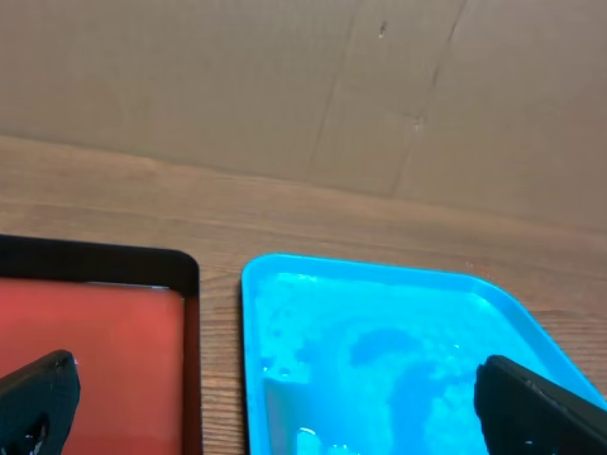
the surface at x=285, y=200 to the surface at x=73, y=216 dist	268 mm
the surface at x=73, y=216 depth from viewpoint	414 mm
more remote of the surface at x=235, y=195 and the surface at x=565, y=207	the surface at x=565, y=207
